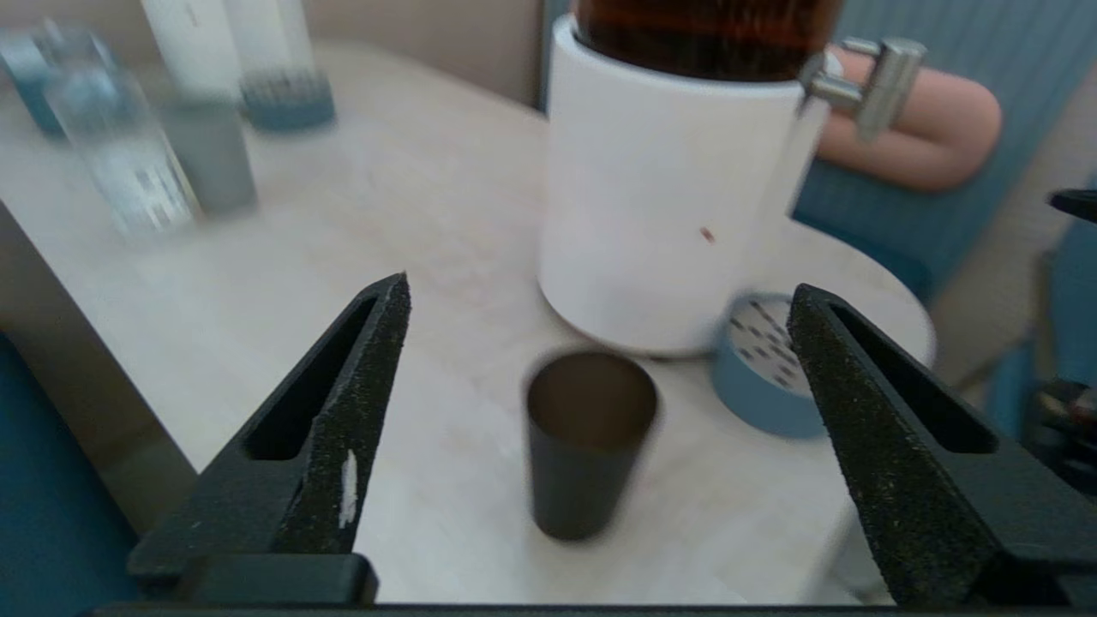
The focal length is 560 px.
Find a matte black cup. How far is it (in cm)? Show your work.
Pixel: (592, 397)
Edge pixels: (589, 351), (599, 531)
Span in pixels = √((599 - 589)² + (531 - 351)²) = 180 px
Actual span ≈ 11.6 cm
Depth = focal length × actual span / span in pixels = 560 × 11.6 / 180 = 36.1 cm
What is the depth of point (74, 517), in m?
0.73
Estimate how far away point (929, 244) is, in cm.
121.3
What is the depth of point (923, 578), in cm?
8.2
